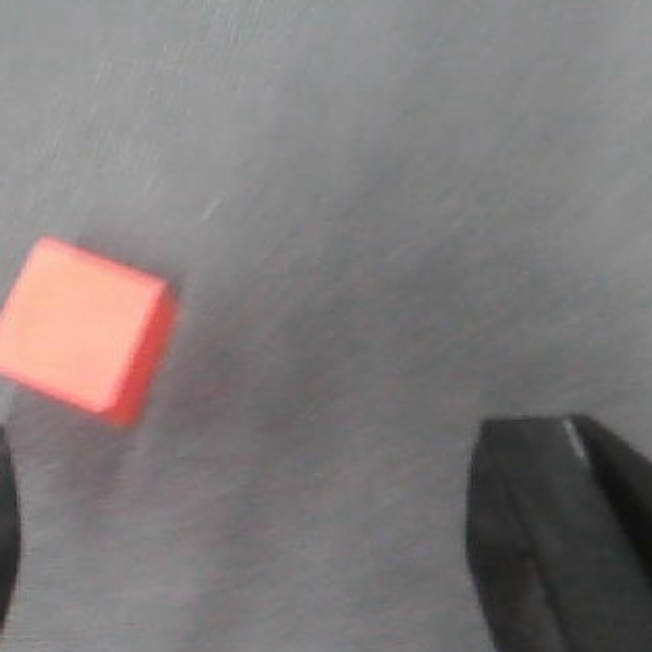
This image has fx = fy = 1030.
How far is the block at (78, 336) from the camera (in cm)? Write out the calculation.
True span ≈ 3.7 cm
Edge pixels: (53, 398), (111, 259)
Span in the image = √((111 - 53)² + (398 - 259)²) = 151 px
Depth = focal length · true span / span in the image = 1030 · 3.7 / 151 = 25.2 cm
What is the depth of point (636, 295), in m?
0.289
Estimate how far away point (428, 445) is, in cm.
27.7
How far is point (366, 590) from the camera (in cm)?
26.6
